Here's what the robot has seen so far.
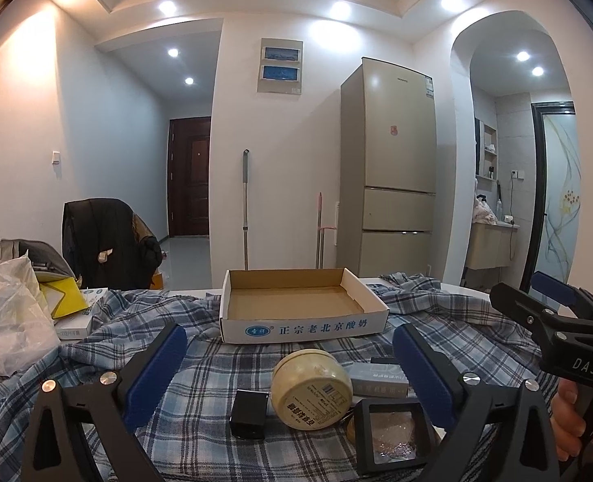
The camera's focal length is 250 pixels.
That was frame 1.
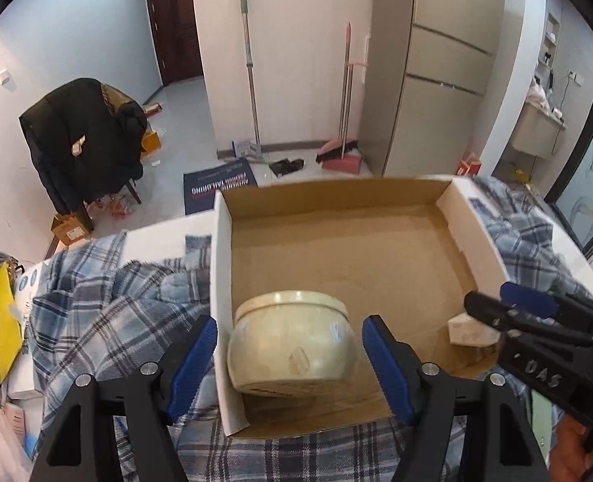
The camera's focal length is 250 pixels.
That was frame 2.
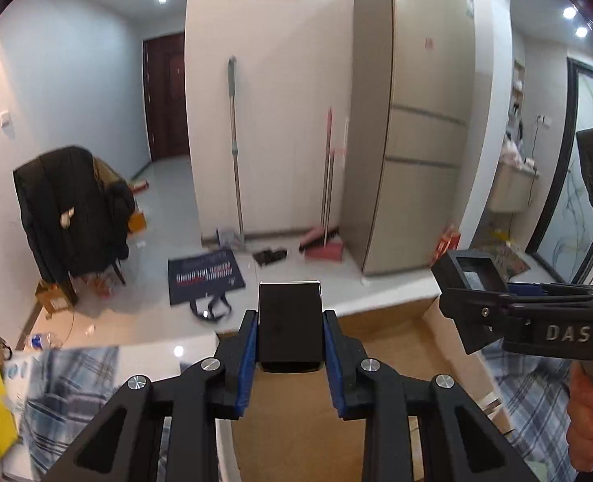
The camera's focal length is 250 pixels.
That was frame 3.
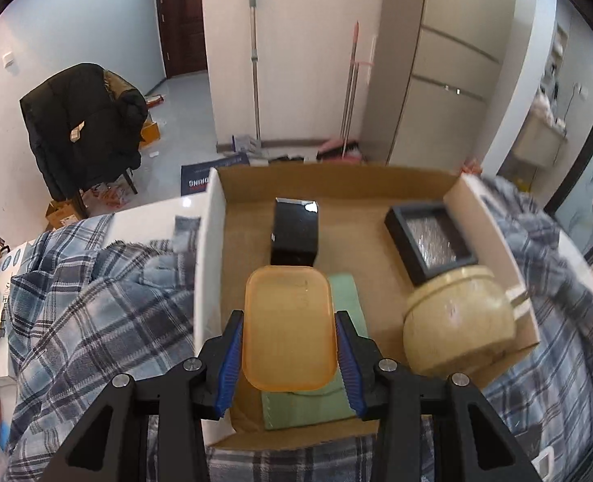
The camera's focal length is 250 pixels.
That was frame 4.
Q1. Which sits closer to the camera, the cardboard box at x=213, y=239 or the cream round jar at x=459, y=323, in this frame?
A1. the cream round jar

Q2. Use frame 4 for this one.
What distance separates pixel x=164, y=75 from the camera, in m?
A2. approx. 2.86 meters

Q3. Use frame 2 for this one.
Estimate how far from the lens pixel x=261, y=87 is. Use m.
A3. approx. 1.22 meters

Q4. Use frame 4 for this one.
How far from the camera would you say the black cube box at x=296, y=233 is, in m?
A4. approx. 0.16 meters

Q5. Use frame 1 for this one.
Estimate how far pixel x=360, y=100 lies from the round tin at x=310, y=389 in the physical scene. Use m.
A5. approx. 1.53 meters

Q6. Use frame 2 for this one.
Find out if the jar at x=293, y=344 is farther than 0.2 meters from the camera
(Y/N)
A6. N

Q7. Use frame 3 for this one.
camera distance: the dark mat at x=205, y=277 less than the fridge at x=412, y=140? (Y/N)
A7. N

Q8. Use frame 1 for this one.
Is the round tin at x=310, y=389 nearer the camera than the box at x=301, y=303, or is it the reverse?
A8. the round tin

